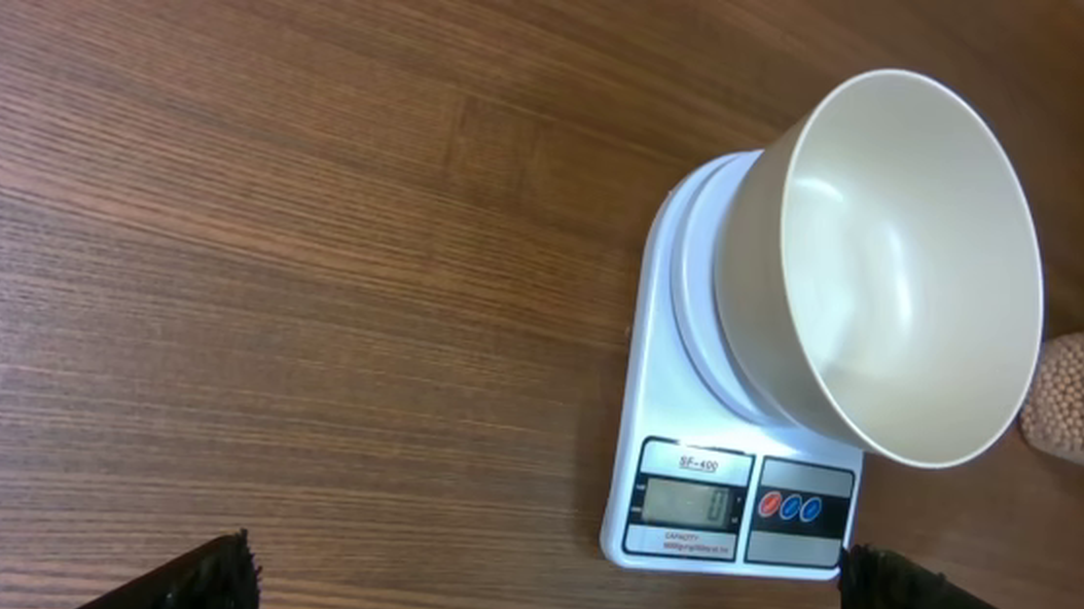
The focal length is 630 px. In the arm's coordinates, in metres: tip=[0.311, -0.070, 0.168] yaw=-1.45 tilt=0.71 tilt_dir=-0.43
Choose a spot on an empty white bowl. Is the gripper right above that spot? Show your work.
Empty white bowl: pixel (905, 263)
Going straight down, the gripper lands at: (379, 483)
Error right in the image: about 0.257 m
Error up in the image: about 0.113 m
Image right, in the arm's axes = (cos(yaw), sin(yaw)) = (cos(-1.45), sin(-1.45)) = (0.121, -0.993)
Image up, in the arm's axes = (-sin(yaw), cos(yaw)) = (0.993, 0.121)
Move = error right * image right + error up * image up = 0.257 * (0.121, -0.993) + 0.113 * (0.993, 0.121) = (0.143, -0.242) m
Goal = tip + move = (0.311, -0.070) + (0.143, -0.242) = (0.454, -0.312) m
Distance to move = sqrt(0.143^2 + (-0.242)^2) = 0.281 m
Lined up (within 0.02 m)? 0.281 >= 0.02, so no
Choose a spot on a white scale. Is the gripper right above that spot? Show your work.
White scale: pixel (736, 508)
Going straight down, the gripper lands at: (379, 483)
Error right in the image: about 0.171 m
Error up in the image: about -0.015 m
Image right, in the arm's axes = (cos(yaw), sin(yaw)) = (cos(-1.45), sin(-1.45)) = (0.121, -0.993)
Image up, in the arm's axes = (-sin(yaw), cos(yaw)) = (0.993, 0.121)
Move = error right * image right + error up * image up = 0.171 * (0.121, -0.993) + (-0.015) * (0.993, 0.121) = (0.006, -0.172) m
Goal = tip + move = (0.311, -0.070) + (0.006, -0.172) = (0.317, -0.242) m
Distance to move = sqrt(0.006^2 + (-0.172)^2) = 0.172 m
Lined up (within 0.02 m)? 0.172 >= 0.02, so no
